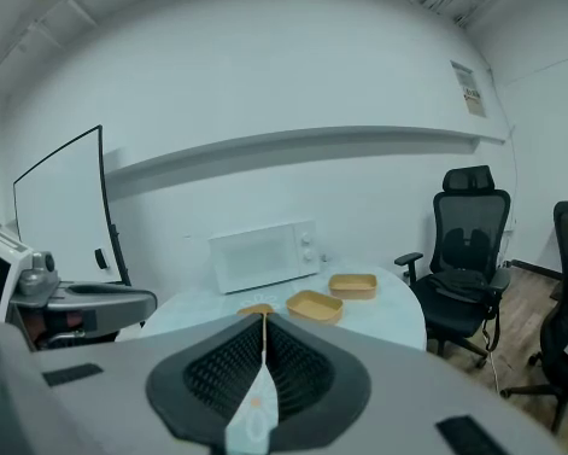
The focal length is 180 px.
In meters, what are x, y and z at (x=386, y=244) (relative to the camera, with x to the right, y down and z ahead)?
(0.741, 0.121, 1.234)

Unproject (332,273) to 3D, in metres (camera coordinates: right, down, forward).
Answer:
(0.219, 0.206, 0.801)

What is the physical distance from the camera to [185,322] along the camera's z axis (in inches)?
21.14

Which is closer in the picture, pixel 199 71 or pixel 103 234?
pixel 103 234

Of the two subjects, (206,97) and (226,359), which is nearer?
(226,359)

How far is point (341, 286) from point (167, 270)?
109.1 cm

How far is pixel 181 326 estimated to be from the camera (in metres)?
0.515

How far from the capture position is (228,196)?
42.26 inches

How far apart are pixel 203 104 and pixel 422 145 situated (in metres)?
1.579

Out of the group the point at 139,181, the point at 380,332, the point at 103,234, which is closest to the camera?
the point at 380,332

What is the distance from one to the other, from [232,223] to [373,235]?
3.127ft

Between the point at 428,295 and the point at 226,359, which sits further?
the point at 428,295

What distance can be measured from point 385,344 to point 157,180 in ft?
4.338

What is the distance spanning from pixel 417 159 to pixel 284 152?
3.402 ft

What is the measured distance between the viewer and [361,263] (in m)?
0.850

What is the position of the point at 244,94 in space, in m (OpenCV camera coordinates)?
(-0.211, -0.742, 0.870)

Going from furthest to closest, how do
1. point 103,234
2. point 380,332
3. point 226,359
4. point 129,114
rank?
point 129,114, point 103,234, point 380,332, point 226,359

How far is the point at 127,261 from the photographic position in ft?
3.374

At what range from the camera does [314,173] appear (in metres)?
1.119

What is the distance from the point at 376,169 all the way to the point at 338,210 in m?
0.408

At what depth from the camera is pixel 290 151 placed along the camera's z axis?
1087 mm

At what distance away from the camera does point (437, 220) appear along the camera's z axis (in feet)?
3.552

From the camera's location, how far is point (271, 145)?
42.13 inches
